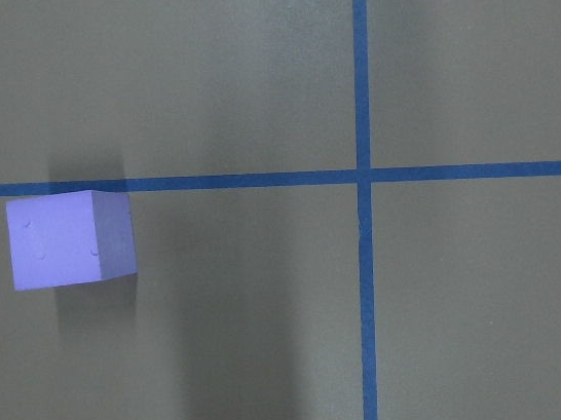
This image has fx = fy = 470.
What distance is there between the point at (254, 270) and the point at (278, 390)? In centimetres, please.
9.2 centimetres
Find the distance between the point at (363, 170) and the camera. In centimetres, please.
35.3 centimetres
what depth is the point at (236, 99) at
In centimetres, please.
36.2 centimetres
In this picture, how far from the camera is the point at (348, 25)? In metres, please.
0.356 metres
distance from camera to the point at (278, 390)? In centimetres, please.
35.3 centimetres
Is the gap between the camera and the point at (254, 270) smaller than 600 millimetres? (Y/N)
Y
